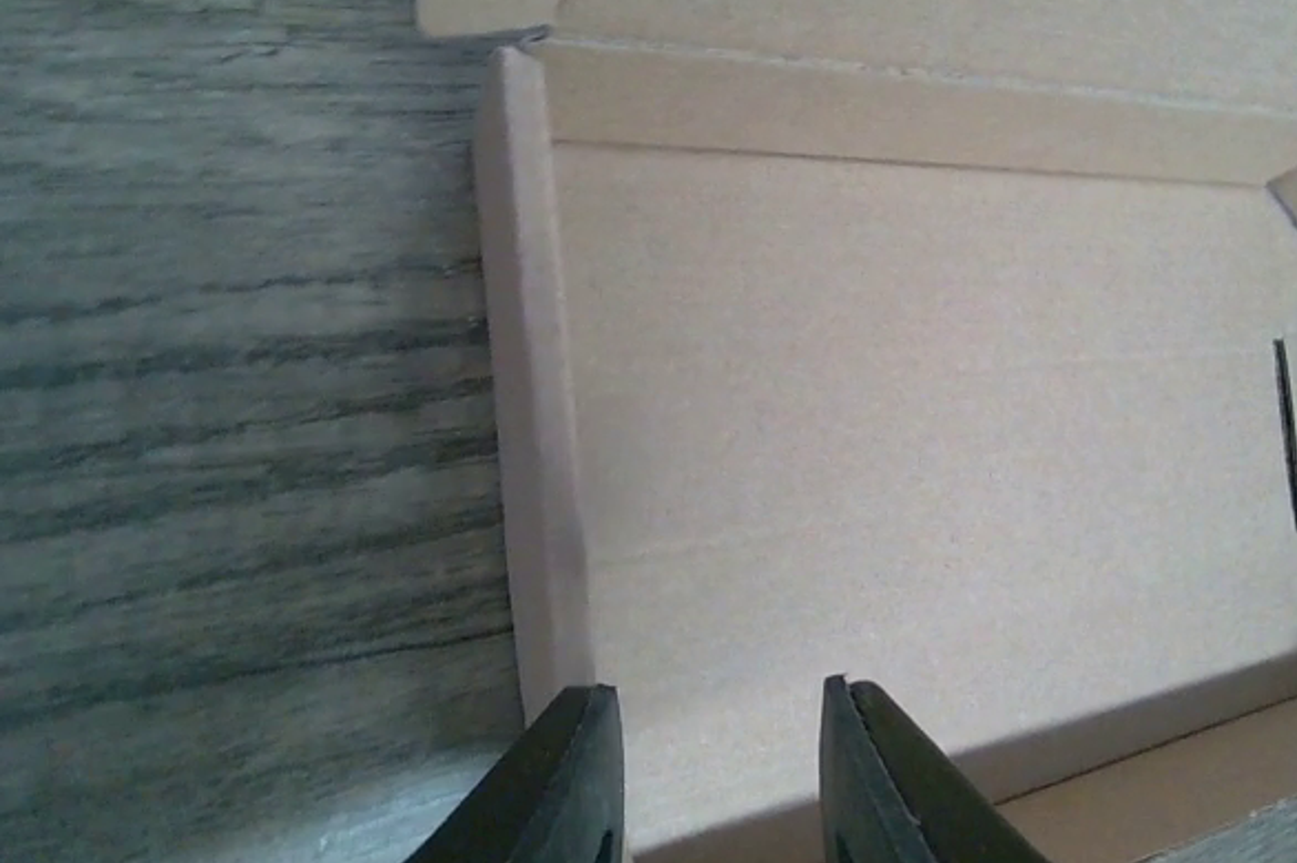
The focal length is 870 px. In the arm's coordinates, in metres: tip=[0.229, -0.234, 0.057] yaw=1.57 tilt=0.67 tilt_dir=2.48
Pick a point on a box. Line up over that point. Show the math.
Box: pixel (917, 211)
Going straight down, the gripper lands at: (587, 657)
Offset right in the picture: about 0.069 m
Offset up in the picture: about 0.081 m
Picture right, in the arm's axes = (cos(yaw), sin(yaw)) = (cos(1.57), sin(1.57)) = (0.001, 1.000)
Picture up, in the arm's axes = (-sin(yaw), cos(yaw)) = (-1.000, 0.001)
Move = offset right * picture right + offset up * picture up = 0.069 * (0.001, 1.000) + 0.081 * (-1.000, 0.001) = (-0.081, 0.069) m
Target = tip + move = (0.229, -0.234) + (-0.081, 0.069) = (0.148, -0.165) m
Length of the move = sqrt((-0.081)^2 + 0.069^2) = 0.106 m
Lined up before moving (within 0.02 m)? 0.106 >= 0.02, so no
